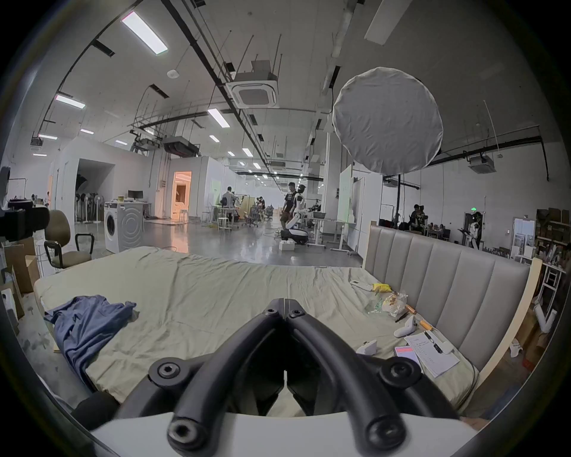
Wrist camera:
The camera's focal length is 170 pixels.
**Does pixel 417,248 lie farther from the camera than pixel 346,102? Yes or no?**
No

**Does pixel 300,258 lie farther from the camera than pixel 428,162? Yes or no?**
Yes

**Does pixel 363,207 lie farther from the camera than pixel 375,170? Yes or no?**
Yes

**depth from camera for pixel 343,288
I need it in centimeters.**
87.8 cm

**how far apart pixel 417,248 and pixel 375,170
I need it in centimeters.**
80.6 cm

